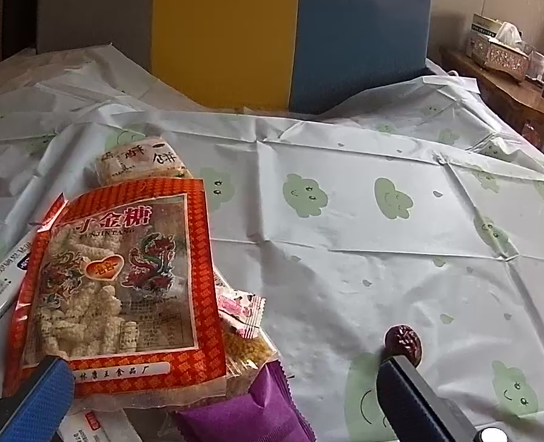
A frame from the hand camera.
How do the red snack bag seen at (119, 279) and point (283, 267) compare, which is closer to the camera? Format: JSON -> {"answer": "red snack bag seen at (119, 279)"}
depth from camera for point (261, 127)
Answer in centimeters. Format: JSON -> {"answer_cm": 46.0}
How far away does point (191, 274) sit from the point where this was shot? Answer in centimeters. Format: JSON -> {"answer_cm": 22.0}
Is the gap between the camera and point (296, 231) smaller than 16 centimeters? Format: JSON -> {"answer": false}
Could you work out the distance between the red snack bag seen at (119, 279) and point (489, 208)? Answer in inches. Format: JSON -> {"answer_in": 16.2}
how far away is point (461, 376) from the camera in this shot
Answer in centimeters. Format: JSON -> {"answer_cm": 22.8}
